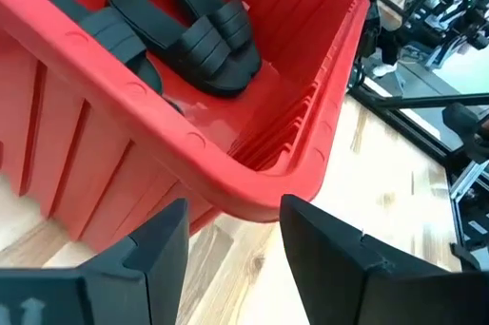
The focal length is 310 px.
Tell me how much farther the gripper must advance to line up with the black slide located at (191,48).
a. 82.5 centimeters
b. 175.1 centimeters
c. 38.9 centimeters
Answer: c
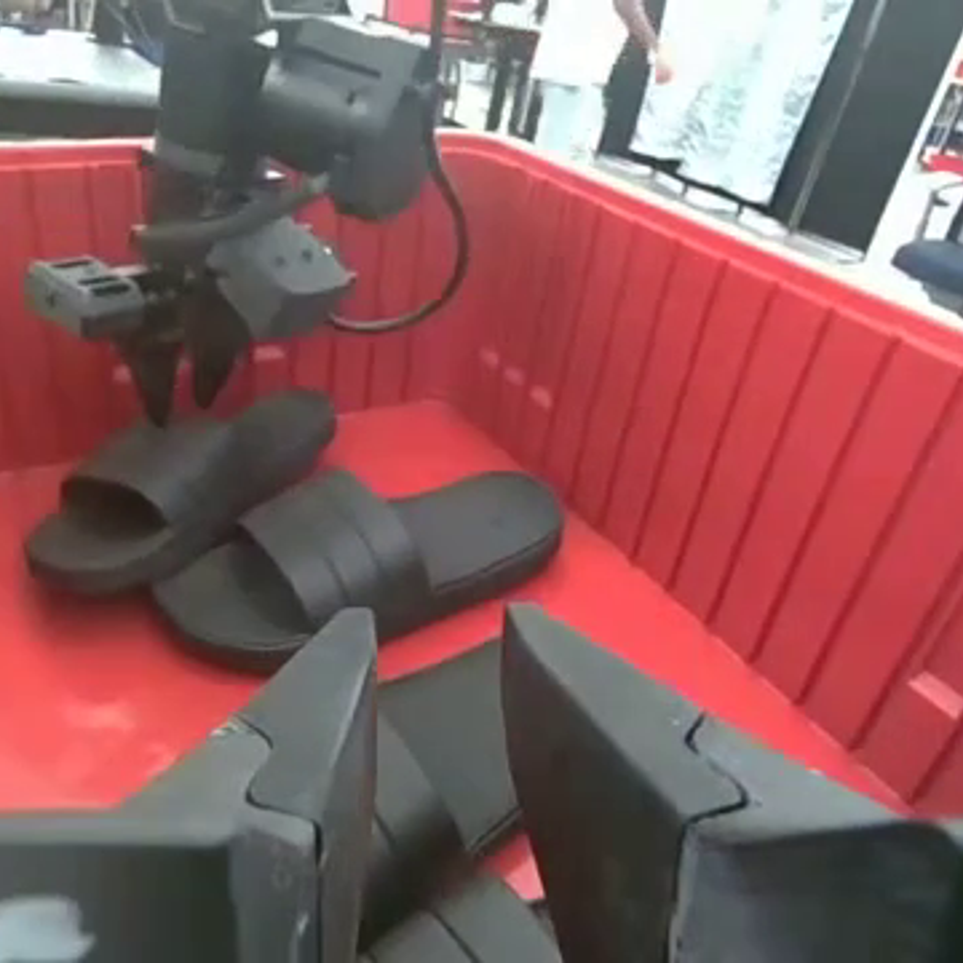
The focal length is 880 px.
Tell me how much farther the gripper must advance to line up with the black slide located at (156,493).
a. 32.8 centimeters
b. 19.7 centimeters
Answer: a
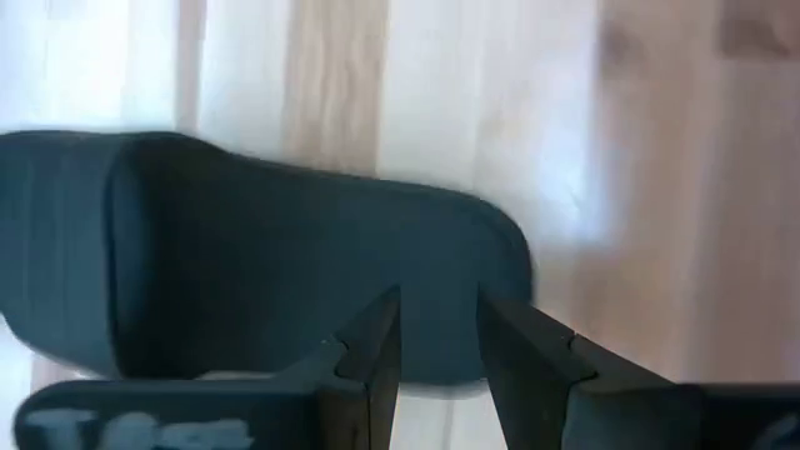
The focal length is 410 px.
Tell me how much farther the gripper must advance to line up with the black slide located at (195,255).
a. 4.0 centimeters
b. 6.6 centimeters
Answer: a
